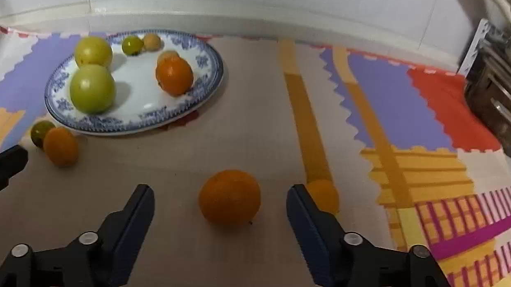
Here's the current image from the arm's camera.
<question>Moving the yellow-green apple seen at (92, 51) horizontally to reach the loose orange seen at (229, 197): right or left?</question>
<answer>right</answer>
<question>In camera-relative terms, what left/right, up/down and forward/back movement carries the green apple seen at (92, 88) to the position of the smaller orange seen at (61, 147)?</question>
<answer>left by 1.1 cm; down by 5.2 cm; back by 3.9 cm</answer>
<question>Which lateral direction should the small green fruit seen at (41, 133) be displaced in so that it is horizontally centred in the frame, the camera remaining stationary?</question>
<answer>right</answer>
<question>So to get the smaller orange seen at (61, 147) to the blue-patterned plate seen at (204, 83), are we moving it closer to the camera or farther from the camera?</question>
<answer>farther</answer>
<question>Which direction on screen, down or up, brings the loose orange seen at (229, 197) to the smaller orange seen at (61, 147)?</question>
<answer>up</answer>
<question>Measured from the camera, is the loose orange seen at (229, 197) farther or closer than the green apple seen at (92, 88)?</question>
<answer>closer</answer>
